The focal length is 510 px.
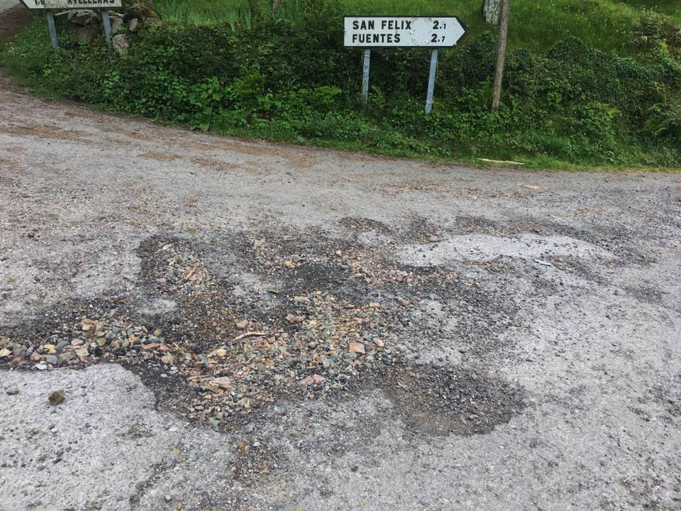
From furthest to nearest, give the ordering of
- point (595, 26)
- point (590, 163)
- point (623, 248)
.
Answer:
1. point (595, 26)
2. point (590, 163)
3. point (623, 248)

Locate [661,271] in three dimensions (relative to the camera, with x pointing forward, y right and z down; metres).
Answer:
(5.08, 3.18, 0.16)

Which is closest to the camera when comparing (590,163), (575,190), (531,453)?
(531,453)

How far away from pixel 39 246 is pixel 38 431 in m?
2.25

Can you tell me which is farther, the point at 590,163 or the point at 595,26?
the point at 595,26

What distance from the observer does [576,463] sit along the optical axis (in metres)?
2.85

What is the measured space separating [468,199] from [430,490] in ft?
15.3

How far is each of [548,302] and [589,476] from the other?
1.82 metres

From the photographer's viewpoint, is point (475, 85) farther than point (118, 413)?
Yes

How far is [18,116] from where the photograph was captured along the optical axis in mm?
8453

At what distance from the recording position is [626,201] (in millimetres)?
7113

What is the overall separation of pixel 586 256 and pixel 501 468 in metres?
3.14

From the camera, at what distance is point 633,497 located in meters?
2.66

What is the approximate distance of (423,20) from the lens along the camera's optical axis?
9.17m

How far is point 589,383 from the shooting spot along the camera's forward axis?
11.4ft

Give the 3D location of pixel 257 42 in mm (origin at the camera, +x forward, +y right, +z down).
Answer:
(10625, -1713, -4405)

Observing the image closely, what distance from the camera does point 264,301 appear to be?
4066 millimetres

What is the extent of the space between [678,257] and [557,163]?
398cm

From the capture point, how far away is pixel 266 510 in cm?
247

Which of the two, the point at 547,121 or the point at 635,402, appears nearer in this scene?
the point at 635,402

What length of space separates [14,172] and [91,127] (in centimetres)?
249

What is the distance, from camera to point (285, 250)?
4840mm

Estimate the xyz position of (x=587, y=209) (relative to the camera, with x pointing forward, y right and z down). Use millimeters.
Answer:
(6648, 3207, -603)
